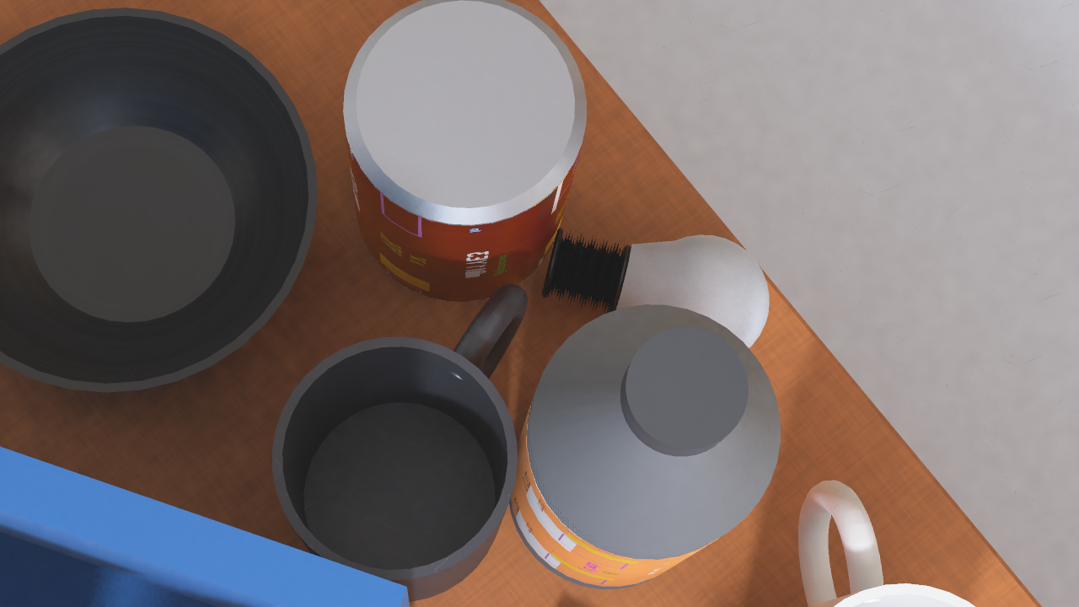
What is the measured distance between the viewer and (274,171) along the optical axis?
62.7 cm

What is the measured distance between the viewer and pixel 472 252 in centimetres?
57.0

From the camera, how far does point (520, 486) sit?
0.56 m

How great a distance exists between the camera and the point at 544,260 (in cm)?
64.6

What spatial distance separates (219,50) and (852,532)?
269 millimetres

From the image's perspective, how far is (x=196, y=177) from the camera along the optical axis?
641 mm

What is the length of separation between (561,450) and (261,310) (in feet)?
0.52

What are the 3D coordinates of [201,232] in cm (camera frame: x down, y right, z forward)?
(-2.5, -12.0, 63.7)

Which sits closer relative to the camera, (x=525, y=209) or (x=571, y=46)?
(x=525, y=209)

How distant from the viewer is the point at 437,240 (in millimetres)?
559

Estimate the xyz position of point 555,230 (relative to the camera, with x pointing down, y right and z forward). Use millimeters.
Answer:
(-25, 5, 616)

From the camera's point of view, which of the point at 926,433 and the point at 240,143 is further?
the point at 926,433

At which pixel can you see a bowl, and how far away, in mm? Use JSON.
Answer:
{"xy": [143, 199], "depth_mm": 638}

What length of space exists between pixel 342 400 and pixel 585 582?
0.338ft

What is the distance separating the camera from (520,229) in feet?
1.84

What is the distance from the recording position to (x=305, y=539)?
519 mm

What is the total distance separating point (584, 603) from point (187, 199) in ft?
0.65

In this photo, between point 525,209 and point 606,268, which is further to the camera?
point 606,268

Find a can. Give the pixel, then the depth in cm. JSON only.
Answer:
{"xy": [462, 144], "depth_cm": 53.9}
